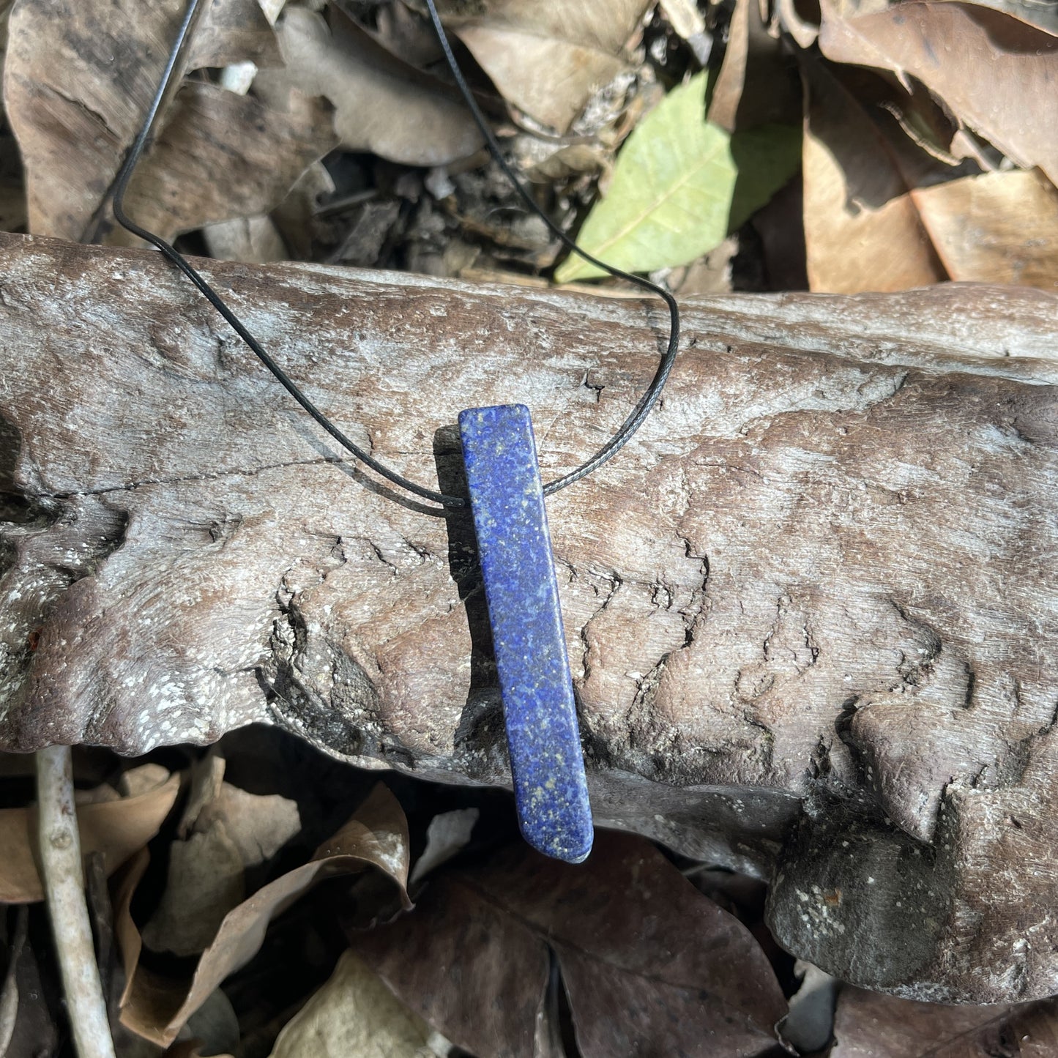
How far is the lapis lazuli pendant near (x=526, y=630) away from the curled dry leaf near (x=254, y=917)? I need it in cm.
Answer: 6.1
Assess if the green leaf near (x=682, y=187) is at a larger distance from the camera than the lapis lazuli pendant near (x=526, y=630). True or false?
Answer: True.
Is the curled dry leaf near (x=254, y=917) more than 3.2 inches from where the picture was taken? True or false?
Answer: True.
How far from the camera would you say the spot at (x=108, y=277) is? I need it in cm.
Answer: 16.0
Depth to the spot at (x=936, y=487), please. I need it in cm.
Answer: 16.0
